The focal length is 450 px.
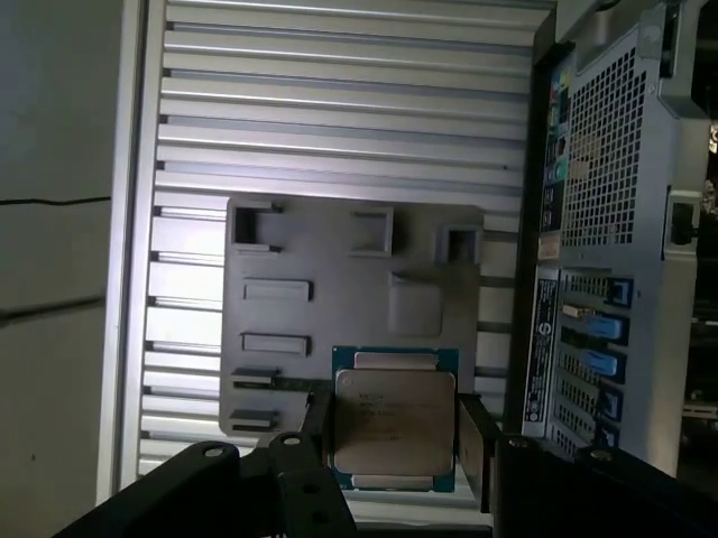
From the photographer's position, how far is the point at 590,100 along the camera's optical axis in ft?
0.95

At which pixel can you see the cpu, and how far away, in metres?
(394,417), 0.157 metres

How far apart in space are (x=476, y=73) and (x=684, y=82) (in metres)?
0.18

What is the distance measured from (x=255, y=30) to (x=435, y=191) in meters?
0.21

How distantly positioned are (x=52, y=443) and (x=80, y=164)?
811mm

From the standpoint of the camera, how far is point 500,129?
376 mm

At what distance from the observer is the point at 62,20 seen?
1.22 metres

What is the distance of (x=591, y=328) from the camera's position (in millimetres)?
253

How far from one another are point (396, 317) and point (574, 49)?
0.797 ft

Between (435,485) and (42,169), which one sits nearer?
(435,485)

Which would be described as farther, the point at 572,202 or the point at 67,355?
the point at 67,355

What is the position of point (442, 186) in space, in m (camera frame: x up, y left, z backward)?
(0.075, -0.070, -0.379)

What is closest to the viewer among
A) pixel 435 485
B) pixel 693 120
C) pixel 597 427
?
pixel 435 485

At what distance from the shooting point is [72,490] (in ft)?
4.23

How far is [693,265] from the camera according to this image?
20.9cm

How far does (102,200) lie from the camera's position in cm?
117.8

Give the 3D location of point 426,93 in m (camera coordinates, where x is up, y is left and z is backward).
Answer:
(0.154, -0.057, -0.376)

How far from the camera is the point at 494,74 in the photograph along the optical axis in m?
0.37
